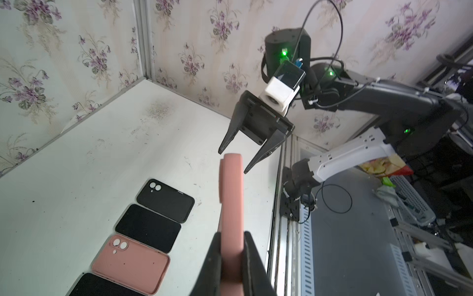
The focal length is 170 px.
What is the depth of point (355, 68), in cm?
60.0
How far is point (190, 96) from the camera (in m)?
0.88
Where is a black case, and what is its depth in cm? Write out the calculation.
Pixel: (168, 201)
Edge pixels: (142, 189), (189, 212)
Apparent span = sqrt((189 - 142)^2 + (212 - 189)^2) = 52 px
True span: about 15.1 cm
Distance = focal length * true span / apparent span = 170 * 15.1 / 52 = 49.4 cm
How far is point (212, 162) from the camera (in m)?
0.61
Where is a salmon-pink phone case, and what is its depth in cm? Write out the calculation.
Pixel: (133, 265)
Edge pixels: (101, 251), (163, 277)
Apparent span = sqrt((163 - 101)^2 + (277 - 251)^2) = 67 px
True span: about 15.1 cm
Distance = focal length * true span / apparent span = 170 * 15.1 / 67 = 38.3 cm
